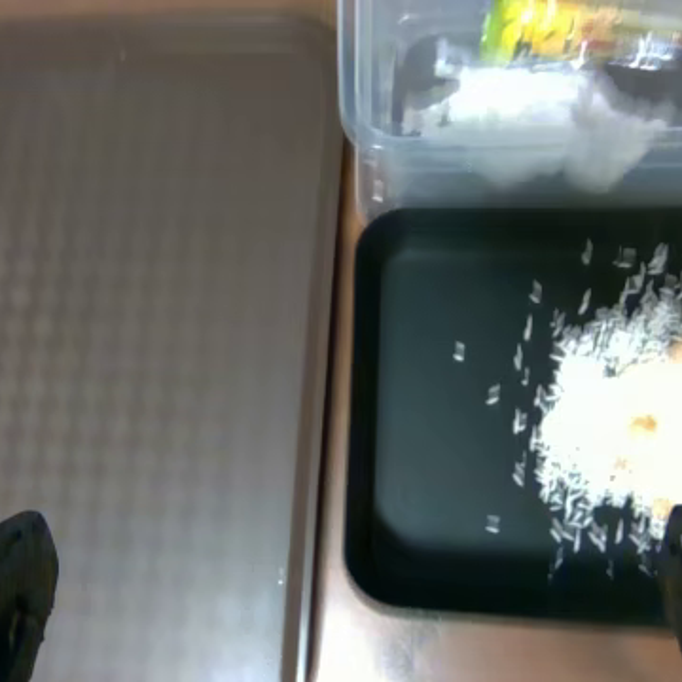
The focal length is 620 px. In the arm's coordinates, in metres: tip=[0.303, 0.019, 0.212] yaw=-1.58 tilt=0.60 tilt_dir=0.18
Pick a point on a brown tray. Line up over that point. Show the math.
Brown tray: pixel (74, 323)
Where the gripper would land: (403, 477)
Error right in the image ~ -0.186 m
Error up in the image ~ 0.083 m
Image right, in the arm's axes = (cos(yaw), sin(yaw)) = (cos(-1.58), sin(-1.58)) = (-0.009, -1.000)
Image up, in the arm's axes = (-sin(yaw), cos(yaw)) = (1.000, -0.009)
Move = error right * image right + error up * image up = -0.186 * (-0.009, -1.000) + 0.083 * (1.000, -0.009) = (0.085, 0.185) m
Goal = tip + move = (0.303, 0.019) + (0.085, 0.185) = (0.388, 0.204) m
Distance to move = sqrt(0.085**2 + 0.185**2) = 0.204 m
Lined up already (within 0.02 m)? 0.204 >= 0.02, so no
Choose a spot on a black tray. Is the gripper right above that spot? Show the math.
Black tray: pixel (449, 264)
Where the gripper would land: (403, 477)
Error right in the image ~ 0.025 m
Error up in the image ~ 0.111 m
Image right, in the arm's axes = (cos(yaw), sin(yaw)) = (cos(-1.58), sin(-1.58)) = (-0.009, -1.000)
Image up, in the arm's axes = (-sin(yaw), cos(yaw)) = (1.000, -0.009)
Move = error right * image right + error up * image up = 0.025 * (-0.009, -1.000) + 0.111 * (1.000, -0.009) = (0.111, -0.026) m
Goal = tip + move = (0.303, 0.019) + (0.111, -0.026) = (0.414, -0.007) m
Distance to move = sqrt(0.111**2 + (-0.026)**2) = 0.114 m
Lined up (within 0.02 m)? 0.114 >= 0.02, so no
